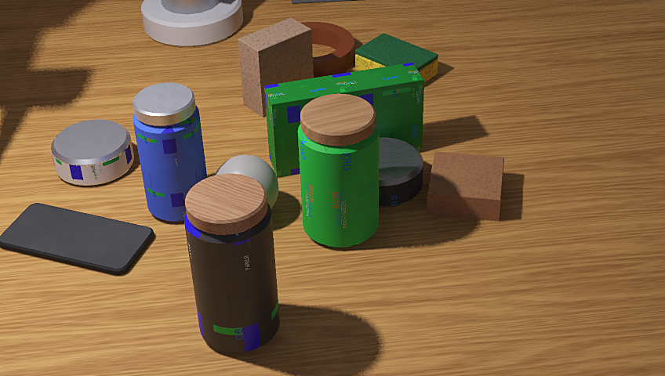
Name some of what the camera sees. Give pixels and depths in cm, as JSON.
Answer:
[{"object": "can", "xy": [92, 153], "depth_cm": 107.4}, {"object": "jar", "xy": [339, 170], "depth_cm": 93.2}]

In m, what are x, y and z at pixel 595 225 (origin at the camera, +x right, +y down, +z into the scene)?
(0.262, 0.037, 1.014)

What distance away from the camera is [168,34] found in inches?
51.75

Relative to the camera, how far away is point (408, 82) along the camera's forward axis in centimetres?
106.1

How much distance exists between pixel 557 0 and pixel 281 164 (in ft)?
1.779

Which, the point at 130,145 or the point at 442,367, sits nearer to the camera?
the point at 442,367

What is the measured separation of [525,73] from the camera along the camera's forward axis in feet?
4.106

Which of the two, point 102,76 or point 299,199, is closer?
point 299,199

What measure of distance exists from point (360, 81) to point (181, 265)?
0.881 feet

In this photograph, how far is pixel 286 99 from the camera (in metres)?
1.040

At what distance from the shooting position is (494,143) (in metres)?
1.132

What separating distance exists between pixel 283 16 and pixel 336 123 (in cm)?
49.8

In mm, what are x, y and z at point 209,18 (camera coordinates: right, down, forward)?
(-158, -219, 1312)

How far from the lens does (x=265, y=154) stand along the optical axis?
1.125 metres

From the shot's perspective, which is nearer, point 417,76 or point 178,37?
point 417,76

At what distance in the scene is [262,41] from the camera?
1.149m

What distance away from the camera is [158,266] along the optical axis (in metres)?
0.979

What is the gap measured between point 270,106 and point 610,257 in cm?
36.8
